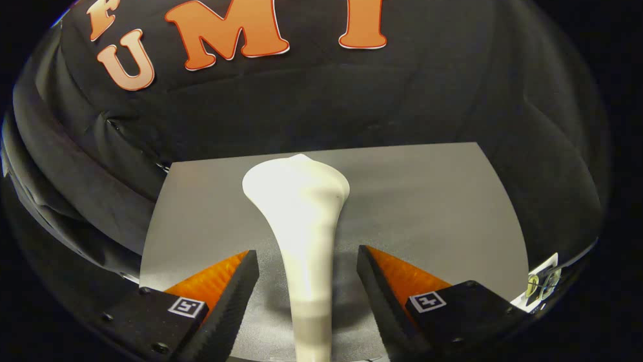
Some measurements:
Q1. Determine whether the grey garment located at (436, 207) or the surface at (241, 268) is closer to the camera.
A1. The surface at (241, 268) is nearer the lens.

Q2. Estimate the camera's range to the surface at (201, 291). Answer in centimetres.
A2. I'd say 8.3 cm.

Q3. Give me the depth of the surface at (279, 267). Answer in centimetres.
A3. Its depth is about 19.5 cm.

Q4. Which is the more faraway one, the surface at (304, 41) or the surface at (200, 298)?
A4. The surface at (304, 41), it's more distant.

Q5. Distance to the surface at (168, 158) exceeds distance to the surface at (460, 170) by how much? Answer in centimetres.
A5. Roughly 62.5 cm.

